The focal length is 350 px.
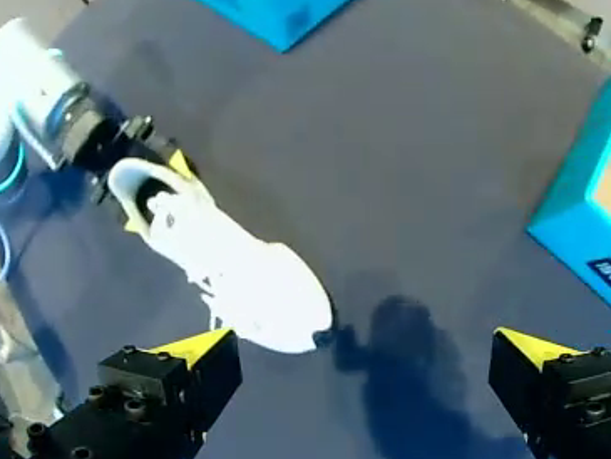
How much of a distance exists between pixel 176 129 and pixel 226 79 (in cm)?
10.3

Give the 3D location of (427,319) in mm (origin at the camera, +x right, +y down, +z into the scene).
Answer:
(135, 103, 373)

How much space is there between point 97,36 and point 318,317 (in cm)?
71.0

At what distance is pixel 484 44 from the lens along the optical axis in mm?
421

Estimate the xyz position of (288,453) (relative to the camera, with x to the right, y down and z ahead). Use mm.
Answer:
(-32, 273, 371)

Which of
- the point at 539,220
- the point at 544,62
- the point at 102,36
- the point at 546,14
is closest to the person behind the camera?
the point at 539,220

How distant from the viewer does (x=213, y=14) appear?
0.52 metres

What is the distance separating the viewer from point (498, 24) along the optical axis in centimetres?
42.4

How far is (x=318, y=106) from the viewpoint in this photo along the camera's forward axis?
17.44 inches

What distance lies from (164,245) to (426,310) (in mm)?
290

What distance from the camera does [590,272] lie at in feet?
1.02

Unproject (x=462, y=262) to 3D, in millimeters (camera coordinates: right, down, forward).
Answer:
(179, 40, 376)

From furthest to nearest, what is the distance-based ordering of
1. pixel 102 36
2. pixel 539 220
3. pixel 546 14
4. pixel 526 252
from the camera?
pixel 546 14 > pixel 102 36 > pixel 526 252 > pixel 539 220

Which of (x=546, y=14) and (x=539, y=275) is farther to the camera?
(x=546, y=14)

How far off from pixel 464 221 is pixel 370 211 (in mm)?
113

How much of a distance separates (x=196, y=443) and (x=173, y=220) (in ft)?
0.94

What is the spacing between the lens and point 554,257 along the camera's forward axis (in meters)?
0.35

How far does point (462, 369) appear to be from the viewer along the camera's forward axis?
35.4 centimetres

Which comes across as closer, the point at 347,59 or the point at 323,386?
the point at 323,386

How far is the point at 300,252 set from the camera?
0.41 m

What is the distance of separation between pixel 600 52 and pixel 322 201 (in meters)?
1.80

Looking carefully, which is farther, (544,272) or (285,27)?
(285,27)

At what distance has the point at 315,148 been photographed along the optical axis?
0.43 m
